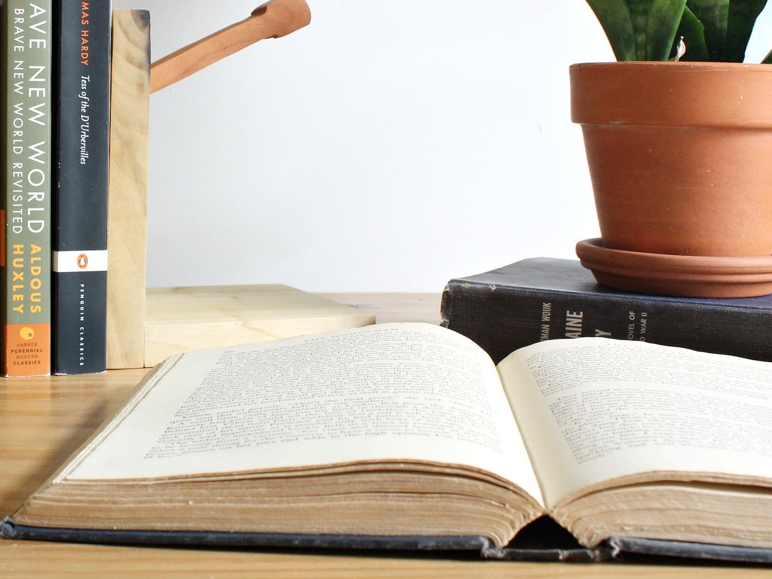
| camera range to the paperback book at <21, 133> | 60cm |
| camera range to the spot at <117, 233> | 62cm |
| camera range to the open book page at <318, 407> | 46cm |
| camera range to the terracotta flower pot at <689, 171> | 59cm |
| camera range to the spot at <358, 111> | 87cm |
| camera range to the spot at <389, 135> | 87cm |
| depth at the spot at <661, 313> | 58cm |
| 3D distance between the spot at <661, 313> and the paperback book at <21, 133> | 31cm |
